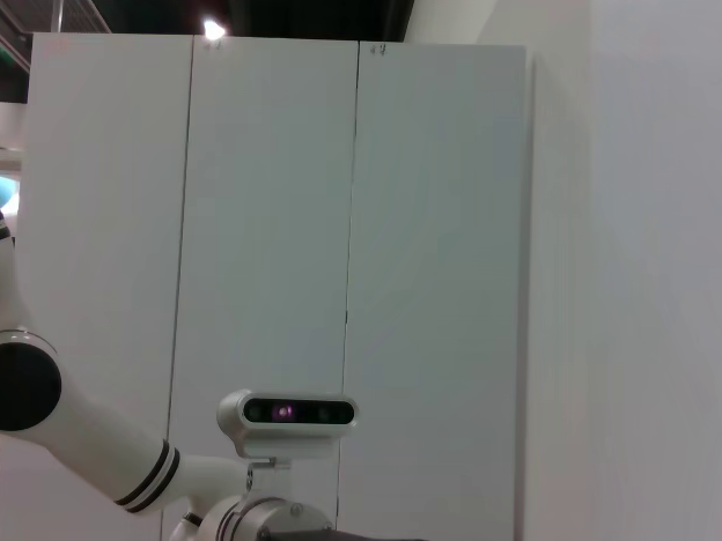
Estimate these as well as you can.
From the look of it, the spot at (624, 24) is 0.87 m from the camera.
The depth at the spot at (520, 63) is 1.32 m.
The depth at the spot at (527, 46) is 1.32 m.
The straight-line distance between the spot at (223, 171) and the spot at (111, 146) is 0.23 m.
The estimated distance from the spot at (527, 46) to the spot at (520, 63) is 0.03 m.
The distance from the camera to the spot at (223, 171) is 1.37 m.
